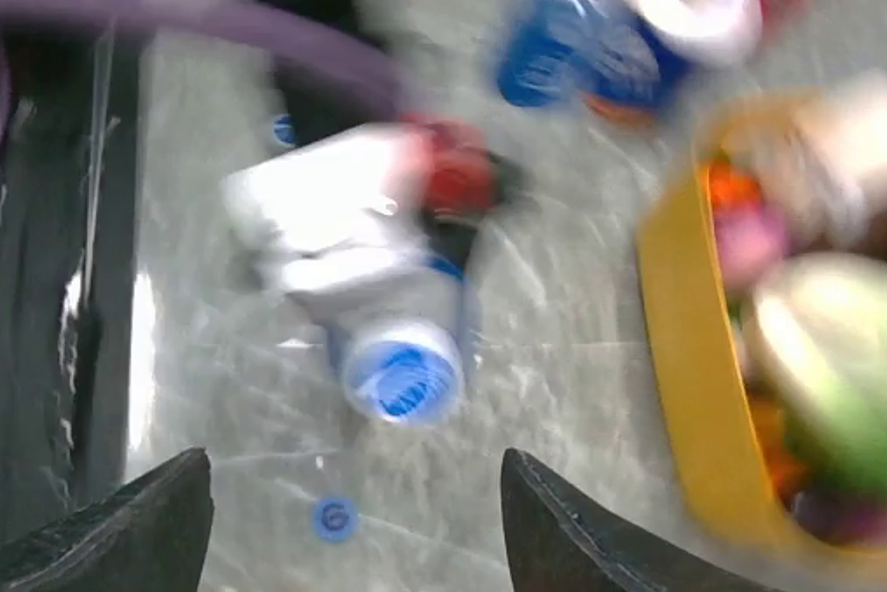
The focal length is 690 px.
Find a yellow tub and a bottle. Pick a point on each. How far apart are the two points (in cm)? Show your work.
Yellow tub: at (723, 474), depth ≈ 44.7 cm
Bottle: at (564, 6), depth ≈ 38.7 cm
Offset across the image ≈ 29.9 cm
Depth offset = 44.7 − 38.7 = 6.0 cm
Distance = √(offset across the image² + depth offset²) = √(29.9² + 6.0²) = 30.5 cm
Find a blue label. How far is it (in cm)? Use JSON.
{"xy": [638, 72], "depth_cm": 53.0}
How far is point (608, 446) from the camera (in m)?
0.520
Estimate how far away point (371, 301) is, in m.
0.218
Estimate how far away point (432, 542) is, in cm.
48.7
